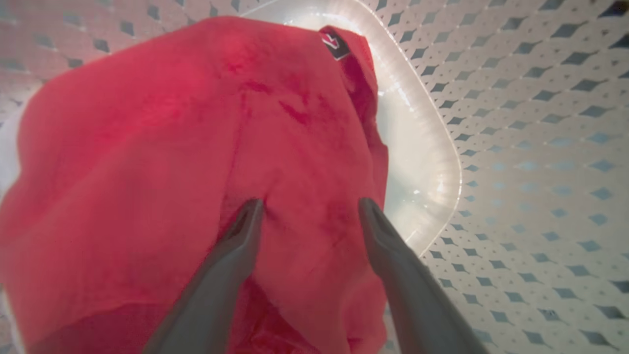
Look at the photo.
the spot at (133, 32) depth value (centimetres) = 12.2
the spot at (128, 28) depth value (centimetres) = 12.0
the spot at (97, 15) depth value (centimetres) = 10.4
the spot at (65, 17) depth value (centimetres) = 9.5
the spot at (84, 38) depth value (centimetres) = 10.8
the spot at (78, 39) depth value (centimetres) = 10.6
